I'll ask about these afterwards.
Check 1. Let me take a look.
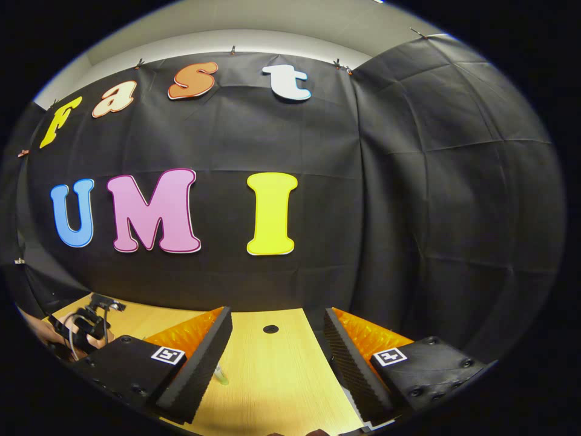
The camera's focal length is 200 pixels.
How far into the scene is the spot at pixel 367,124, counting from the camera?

66.4 centimeters

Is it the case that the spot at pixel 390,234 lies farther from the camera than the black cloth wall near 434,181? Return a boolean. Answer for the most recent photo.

true

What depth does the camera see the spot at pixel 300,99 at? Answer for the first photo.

60.9 centimeters

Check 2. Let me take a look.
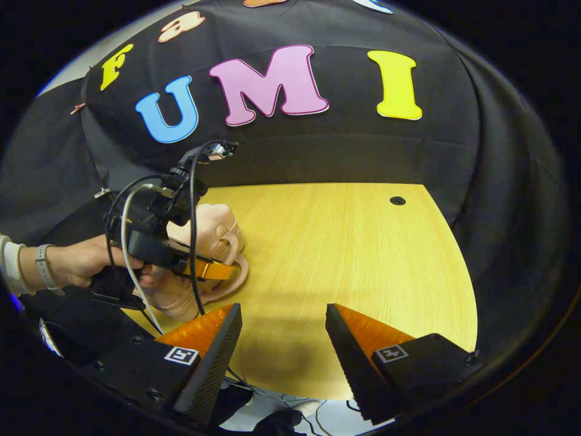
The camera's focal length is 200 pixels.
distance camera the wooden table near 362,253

43.3 centimeters

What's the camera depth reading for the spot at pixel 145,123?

55.5 centimeters

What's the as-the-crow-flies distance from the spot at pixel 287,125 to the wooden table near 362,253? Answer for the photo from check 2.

50.1 centimeters

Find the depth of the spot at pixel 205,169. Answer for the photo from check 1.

55.2 centimeters

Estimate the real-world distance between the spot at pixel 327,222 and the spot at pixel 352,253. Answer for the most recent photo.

14.8 centimeters

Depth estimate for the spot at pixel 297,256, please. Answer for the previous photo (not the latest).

65.9 centimeters

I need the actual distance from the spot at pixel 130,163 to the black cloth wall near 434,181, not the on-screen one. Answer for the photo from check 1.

100.1 centimeters

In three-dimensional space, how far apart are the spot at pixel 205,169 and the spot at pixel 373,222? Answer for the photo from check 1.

61.9 centimeters

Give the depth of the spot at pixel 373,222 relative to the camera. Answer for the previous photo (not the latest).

67.6 centimeters

